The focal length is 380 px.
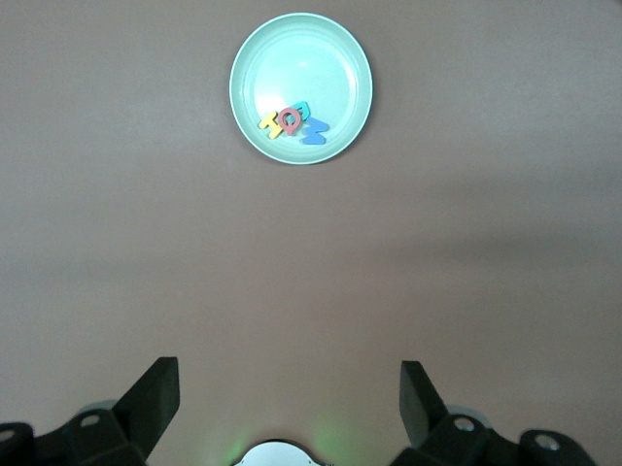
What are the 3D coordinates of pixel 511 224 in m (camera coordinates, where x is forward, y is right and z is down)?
(0.579, 0.306, -0.019)

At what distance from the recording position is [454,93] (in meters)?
0.536

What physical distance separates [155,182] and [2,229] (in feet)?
0.917

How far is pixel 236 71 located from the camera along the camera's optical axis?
1.717ft

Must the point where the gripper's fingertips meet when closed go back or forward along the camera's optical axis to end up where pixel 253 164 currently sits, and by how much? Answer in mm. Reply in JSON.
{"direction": "forward", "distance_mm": 410}

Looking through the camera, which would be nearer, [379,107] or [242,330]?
[379,107]

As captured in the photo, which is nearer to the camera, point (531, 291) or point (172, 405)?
point (172, 405)

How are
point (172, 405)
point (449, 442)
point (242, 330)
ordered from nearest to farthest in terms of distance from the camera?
point (449, 442) < point (172, 405) < point (242, 330)

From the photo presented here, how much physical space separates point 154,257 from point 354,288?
333 millimetres

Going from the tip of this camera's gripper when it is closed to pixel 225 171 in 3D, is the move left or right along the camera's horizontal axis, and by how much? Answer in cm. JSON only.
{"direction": "left", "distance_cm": 12.5}

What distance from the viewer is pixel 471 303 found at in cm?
61.3

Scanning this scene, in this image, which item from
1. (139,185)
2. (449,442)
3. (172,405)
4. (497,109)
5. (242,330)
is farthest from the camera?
(242,330)

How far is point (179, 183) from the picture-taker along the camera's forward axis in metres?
0.587

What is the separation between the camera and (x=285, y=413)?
68.0 cm

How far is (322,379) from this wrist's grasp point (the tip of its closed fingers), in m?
0.530

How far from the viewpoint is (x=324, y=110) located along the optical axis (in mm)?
546

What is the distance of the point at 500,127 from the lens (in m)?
0.545

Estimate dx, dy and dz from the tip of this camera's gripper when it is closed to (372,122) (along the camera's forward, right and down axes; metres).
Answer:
(0.387, 0.096, -0.230)

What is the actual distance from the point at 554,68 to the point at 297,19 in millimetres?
363

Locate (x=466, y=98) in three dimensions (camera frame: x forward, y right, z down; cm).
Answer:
(53.7, 21.9, -19.9)

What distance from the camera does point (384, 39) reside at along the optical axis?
1.716 feet

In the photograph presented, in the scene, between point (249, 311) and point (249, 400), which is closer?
point (249, 311)

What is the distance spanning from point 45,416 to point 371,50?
0.858 meters

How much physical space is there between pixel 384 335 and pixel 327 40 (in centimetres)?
46.4

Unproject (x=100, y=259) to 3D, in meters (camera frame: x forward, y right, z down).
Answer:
(0.624, -0.356, 0.038)

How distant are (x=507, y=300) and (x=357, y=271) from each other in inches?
9.87

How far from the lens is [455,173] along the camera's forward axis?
56.4cm
